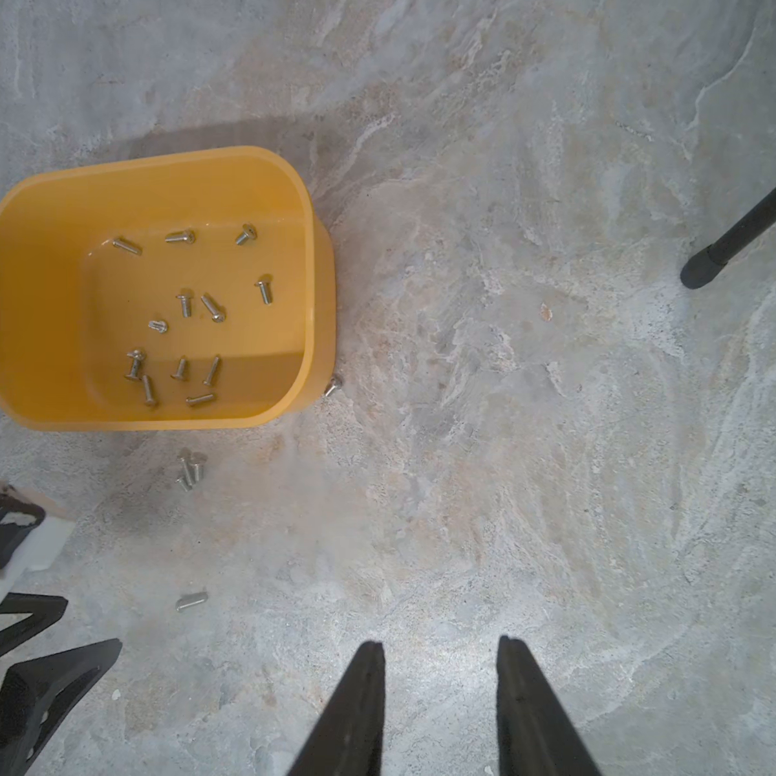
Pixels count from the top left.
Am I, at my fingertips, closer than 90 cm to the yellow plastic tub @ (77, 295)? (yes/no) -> Yes.
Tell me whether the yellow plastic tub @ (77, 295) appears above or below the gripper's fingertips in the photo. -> Above.
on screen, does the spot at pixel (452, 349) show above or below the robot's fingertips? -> Above.
